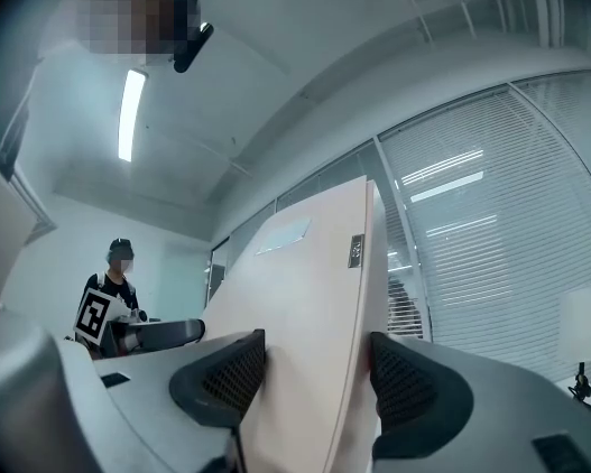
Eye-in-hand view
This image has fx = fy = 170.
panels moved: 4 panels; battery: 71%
Operator: Camera distance of the surface at (276, 98) (feet)?
Robot: approx. 5.3 feet
Operator: Does the surface at (251, 164) appear closer to the camera than the board at (311, 322) in this picture?
Robot: no
Operator: Need the closer of the surface at (185, 222) and the surface at (230, 146) to the camera.
Robot: the surface at (230, 146)
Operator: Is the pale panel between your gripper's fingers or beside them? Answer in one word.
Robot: Between
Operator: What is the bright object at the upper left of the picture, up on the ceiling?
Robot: It is a long white ceiling light that is switched on.
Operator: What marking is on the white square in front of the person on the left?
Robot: It has a blocky black-and-white marker pattern, like a fiducial tag.
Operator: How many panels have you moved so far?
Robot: 4 panels
